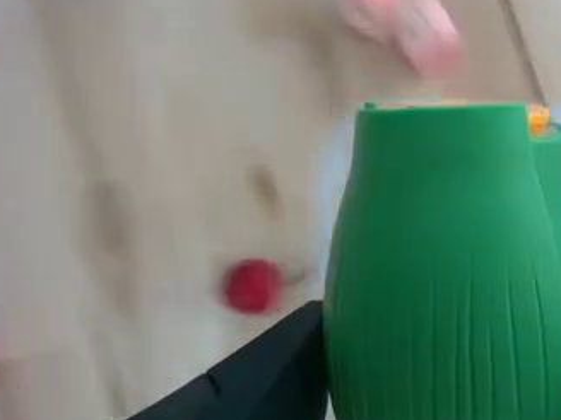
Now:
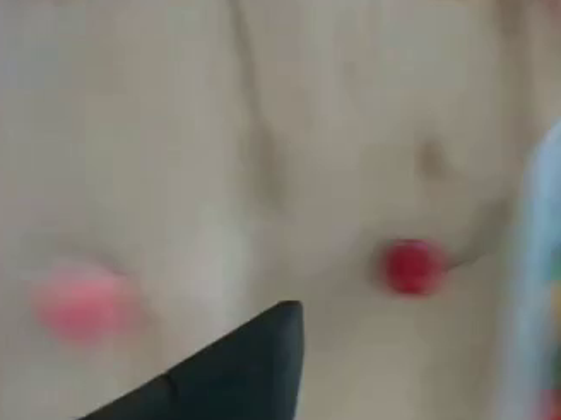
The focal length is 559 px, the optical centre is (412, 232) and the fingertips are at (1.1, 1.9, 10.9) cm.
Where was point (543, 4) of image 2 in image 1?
[350, 37]
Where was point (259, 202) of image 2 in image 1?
[105, 247]
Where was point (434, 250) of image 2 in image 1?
[275, 268]
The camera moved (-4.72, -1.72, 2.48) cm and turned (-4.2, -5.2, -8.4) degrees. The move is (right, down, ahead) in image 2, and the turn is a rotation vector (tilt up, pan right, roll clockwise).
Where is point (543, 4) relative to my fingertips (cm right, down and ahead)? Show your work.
Same point in image 1: (350, 37)
Lens distortion: small
Without the rotation = (350, 37) rotated by (4.2, 5.2, 8.4) degrees = (433, -13)
Parallax in x = 433 - 543 = -110 px
Pixels from centre = 433 - 412 = 21 px
Depth = (focal length * move right - pixels from centre * move ahead) / parallax = (559 * (-4.72) - 21 * 2.48) / (-110) = (-2638.48 - 52.08) / (-110) = -2690.56 / (-110) = 24.5 cm
Right of the camera = (x - centre x) * depth / focal length = (543 - 412) * 24.5 / 559 = 5.7 cm
Down from the camera = (y - centre y) * depth / focal length = (4 - 232) * 24.5 / 559 = -10.0 cm
Offset = (right, down, depth) - fingertips = (5.7, -10.0, 24.5) - (1.1, 1.9, 10.9) = (4.6, -11.9, 13.6) cm
Is that point where the fingertips would close? no
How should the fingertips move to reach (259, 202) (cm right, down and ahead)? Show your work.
Same point in image 1: (105, 247)
Lens distortion: small
Without the rotation = (105, 247) rotated by (4.2, 5.2, 8.4) degrees = (171, 167)
Parallax in x = 171 - 259 = -88 px
Pixels from centre = 171 - 412 = -241 px
Depth = (focal length * move right - pixels from centre * move ahead) / parallax = (559 * (-4.72) - (-241) * 2.48) / (-88) = (-2638.48 - (-597.68)) / (-88) = -2040.8 / (-88) = 23.2 cm
Right of the camera = (x - centre x) * depth / focal length = (259 - 412) * 23.2 / 559 = -6.3 cm
Down from the camera = (y - centre y) * depth / focal length = (202 - 232) * 23.2 / 559 = -1.2 cm
Offset = (right, down, depth) - fingertips = (-6.3, -1.2, 23.2) - (1.1, 1.9, 10.9) = (-7.4, -3.1, 12.3) cm
Is that point where the fingertips would close? no
